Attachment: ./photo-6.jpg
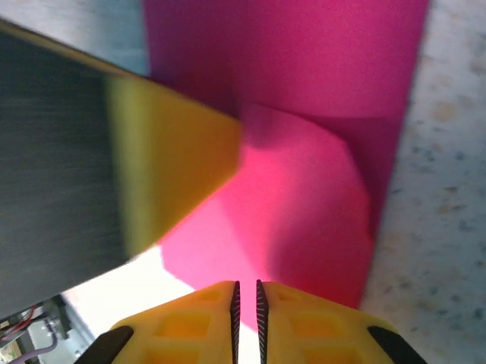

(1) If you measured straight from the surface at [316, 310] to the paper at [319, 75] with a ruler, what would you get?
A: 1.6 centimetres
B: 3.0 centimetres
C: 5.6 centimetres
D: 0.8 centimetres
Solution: C
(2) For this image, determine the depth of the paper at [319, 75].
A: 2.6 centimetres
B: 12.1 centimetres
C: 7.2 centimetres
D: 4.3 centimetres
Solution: C
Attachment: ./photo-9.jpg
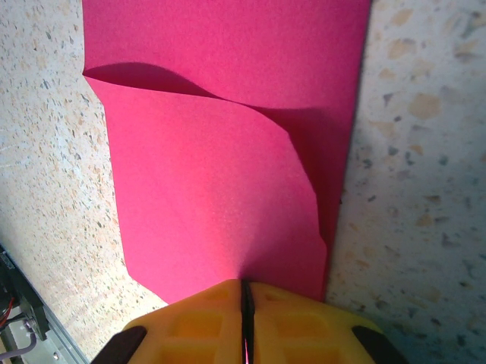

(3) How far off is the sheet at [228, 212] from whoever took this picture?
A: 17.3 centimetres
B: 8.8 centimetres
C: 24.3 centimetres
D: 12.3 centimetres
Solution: B
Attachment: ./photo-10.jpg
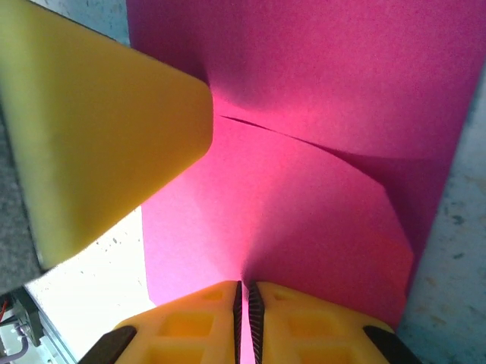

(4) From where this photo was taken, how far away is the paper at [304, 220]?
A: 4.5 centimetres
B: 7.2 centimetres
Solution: B
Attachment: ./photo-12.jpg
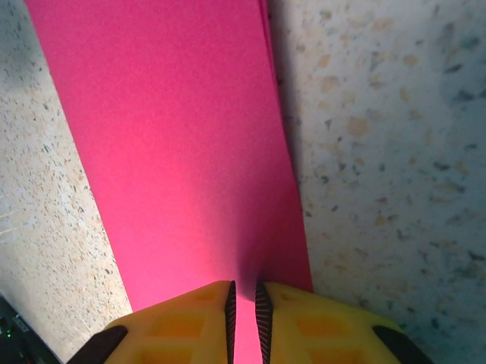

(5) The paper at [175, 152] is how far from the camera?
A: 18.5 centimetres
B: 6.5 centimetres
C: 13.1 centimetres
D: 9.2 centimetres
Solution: D
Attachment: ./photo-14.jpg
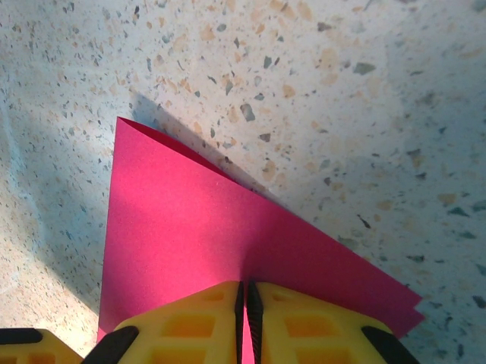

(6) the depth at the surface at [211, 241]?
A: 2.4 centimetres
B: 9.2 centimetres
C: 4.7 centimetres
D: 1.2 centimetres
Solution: B
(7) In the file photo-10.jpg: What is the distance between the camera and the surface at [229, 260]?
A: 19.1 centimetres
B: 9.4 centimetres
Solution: B
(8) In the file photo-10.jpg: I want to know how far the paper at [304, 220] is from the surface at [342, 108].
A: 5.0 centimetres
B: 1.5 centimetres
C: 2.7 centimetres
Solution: C
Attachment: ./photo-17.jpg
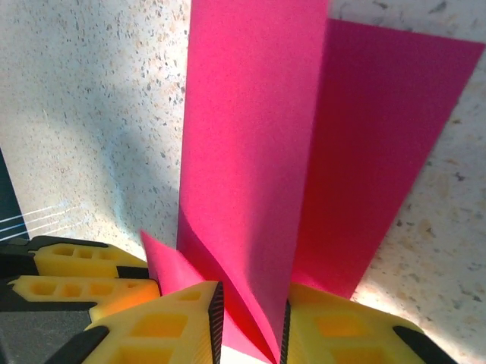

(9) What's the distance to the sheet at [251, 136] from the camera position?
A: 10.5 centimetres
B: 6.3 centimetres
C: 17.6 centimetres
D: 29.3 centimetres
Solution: A
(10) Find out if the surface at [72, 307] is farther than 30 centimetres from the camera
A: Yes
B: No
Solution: B
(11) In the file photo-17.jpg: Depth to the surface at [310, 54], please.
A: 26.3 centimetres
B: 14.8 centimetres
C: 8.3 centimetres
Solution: C
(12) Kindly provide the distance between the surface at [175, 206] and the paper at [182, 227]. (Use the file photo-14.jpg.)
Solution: 0.8 centimetres
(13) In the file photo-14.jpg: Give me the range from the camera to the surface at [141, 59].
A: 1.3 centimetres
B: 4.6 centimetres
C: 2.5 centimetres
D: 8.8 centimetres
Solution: D
